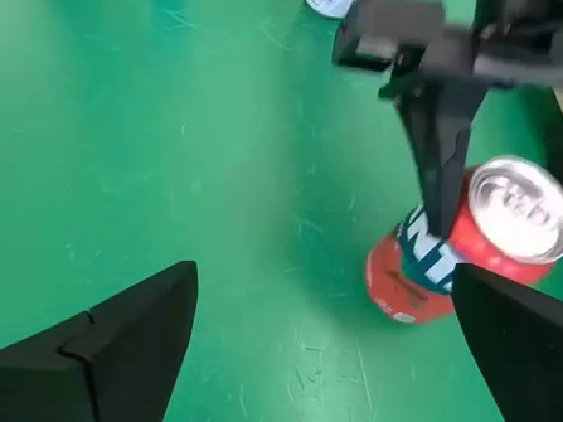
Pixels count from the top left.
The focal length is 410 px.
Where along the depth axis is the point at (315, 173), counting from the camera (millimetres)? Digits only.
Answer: 322
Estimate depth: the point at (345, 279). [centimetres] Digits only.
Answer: 28.7
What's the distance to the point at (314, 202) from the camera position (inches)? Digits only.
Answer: 12.2
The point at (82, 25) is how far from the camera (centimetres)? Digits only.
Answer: 34.6
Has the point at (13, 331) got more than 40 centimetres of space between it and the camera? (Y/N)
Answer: N
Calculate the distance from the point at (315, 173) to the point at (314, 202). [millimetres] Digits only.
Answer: 26
